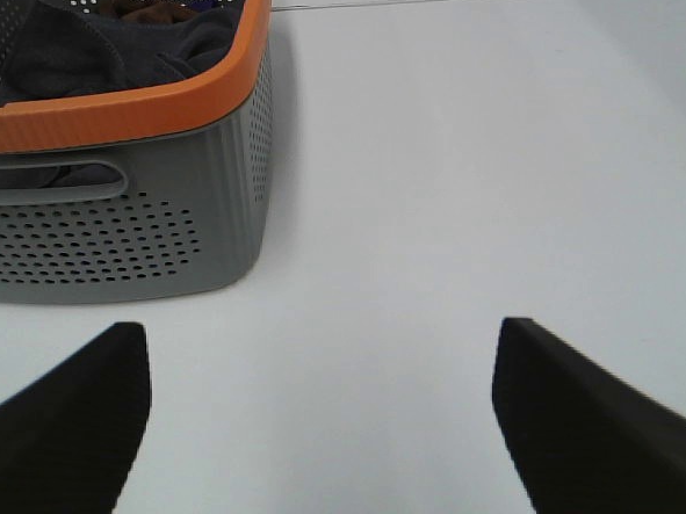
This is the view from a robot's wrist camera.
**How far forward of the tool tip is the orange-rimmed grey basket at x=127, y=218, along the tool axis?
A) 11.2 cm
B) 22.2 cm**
B

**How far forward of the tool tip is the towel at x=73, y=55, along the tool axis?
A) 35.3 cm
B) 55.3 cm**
A

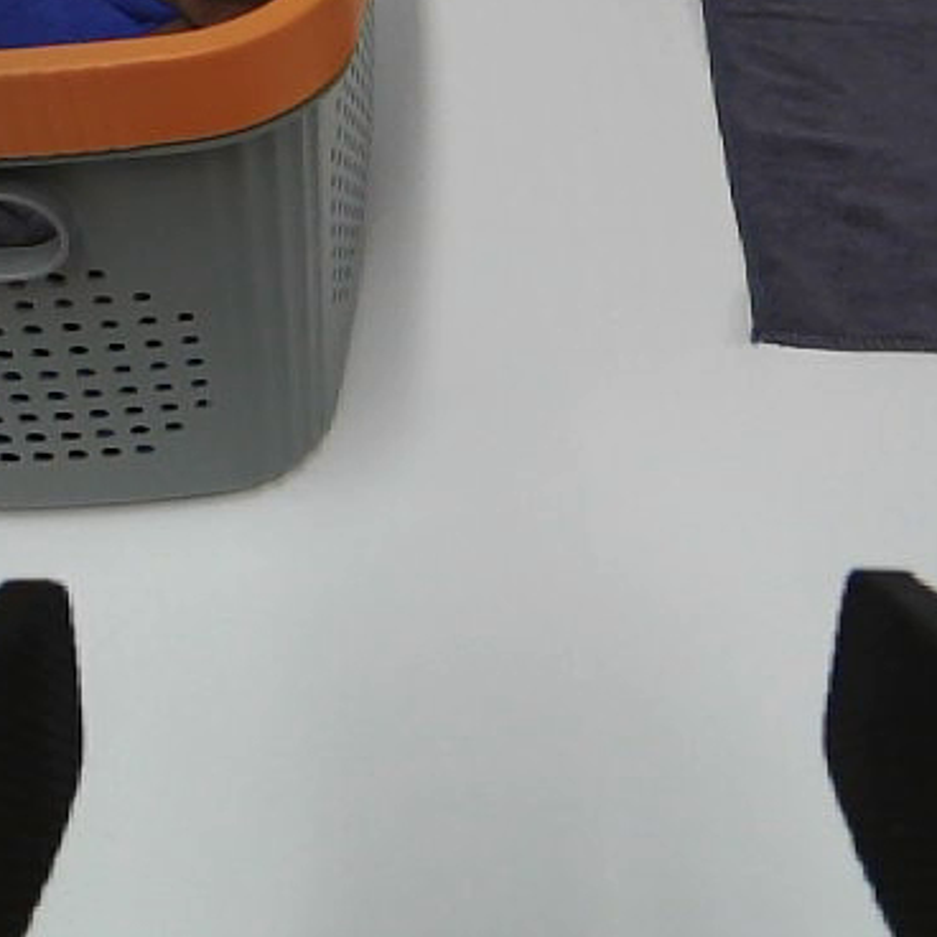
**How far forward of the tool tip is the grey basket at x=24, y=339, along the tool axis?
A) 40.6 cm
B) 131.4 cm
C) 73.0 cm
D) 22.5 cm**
D

